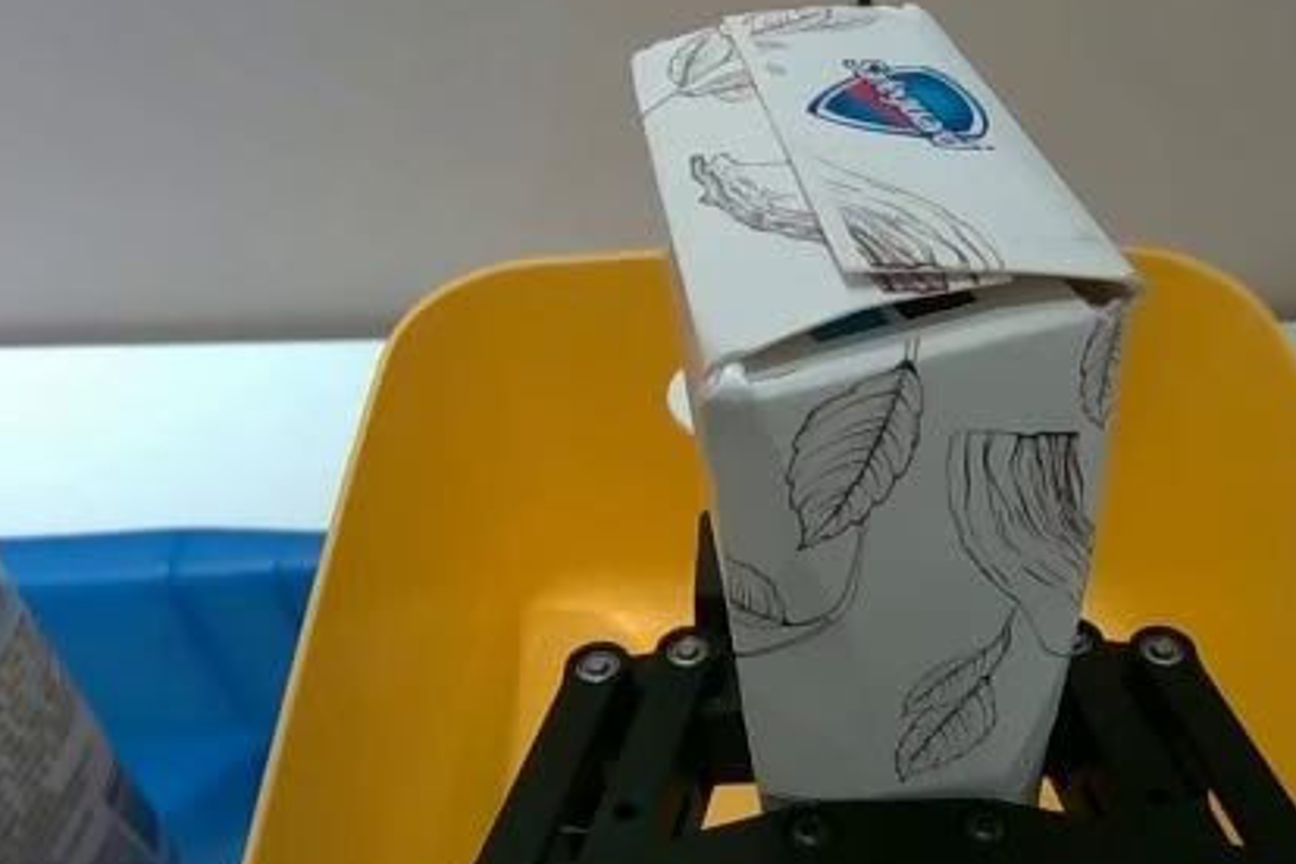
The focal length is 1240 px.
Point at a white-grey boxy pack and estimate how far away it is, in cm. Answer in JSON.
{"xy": [906, 298], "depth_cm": 9.2}
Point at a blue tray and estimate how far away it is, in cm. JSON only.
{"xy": [176, 621], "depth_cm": 28.1}
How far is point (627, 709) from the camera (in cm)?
14.8
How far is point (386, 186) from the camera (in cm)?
41.0
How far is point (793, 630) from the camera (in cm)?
10.9
